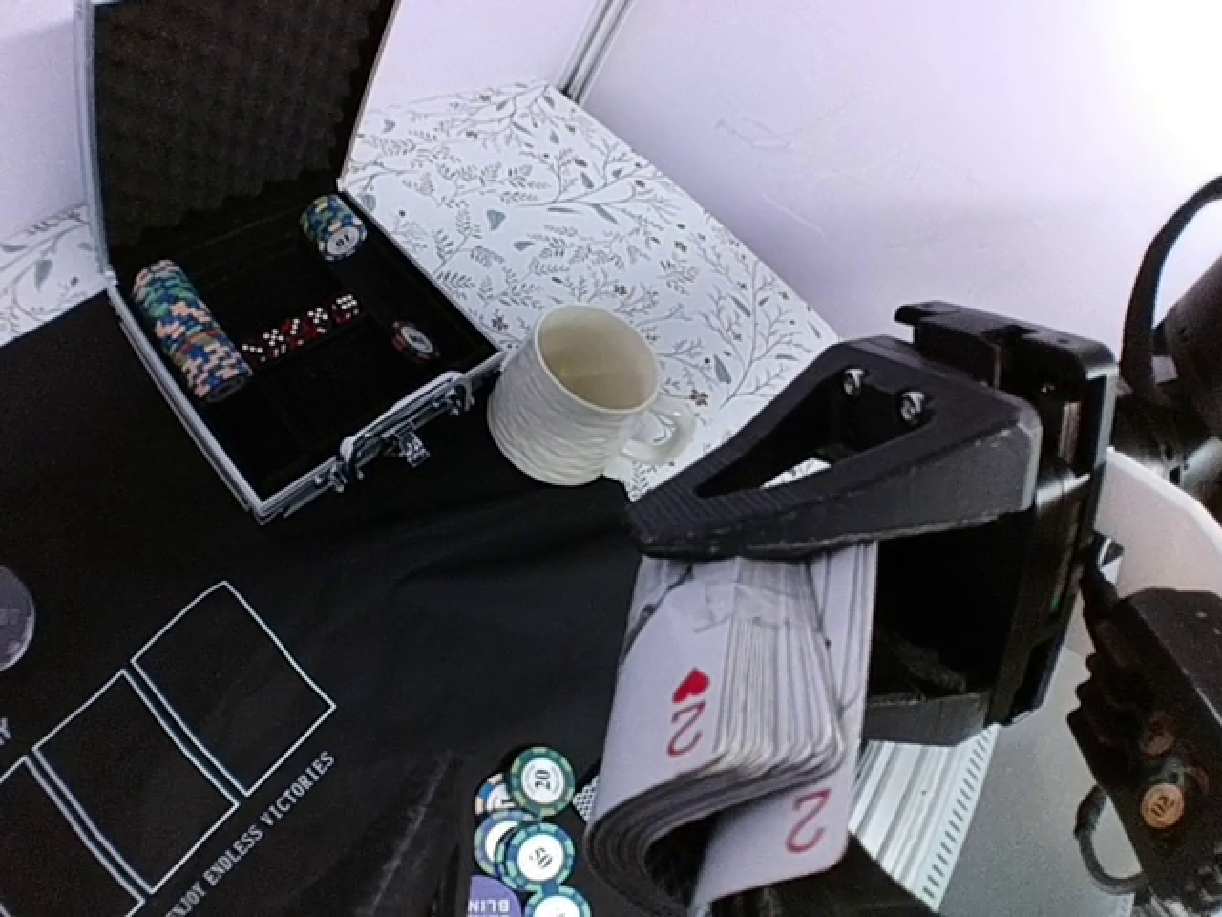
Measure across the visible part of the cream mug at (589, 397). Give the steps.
True size ≈ 11.9 cm
Edge pixels: (502, 453), (654, 357)
Size in the image = √((654 − 502)² + (453 − 357)²) = 180 px
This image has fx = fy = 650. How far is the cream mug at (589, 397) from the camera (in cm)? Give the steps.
Depth = focal length × true size / size in the image = 650 × 11.9 / 180 = 43.0 cm
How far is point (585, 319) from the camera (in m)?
0.42
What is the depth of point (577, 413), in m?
0.38
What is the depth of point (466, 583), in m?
0.38
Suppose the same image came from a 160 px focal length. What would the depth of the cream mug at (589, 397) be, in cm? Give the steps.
Depth = focal length × true size / size in the image = 160 × 11.9 / 180 = 10.6 cm
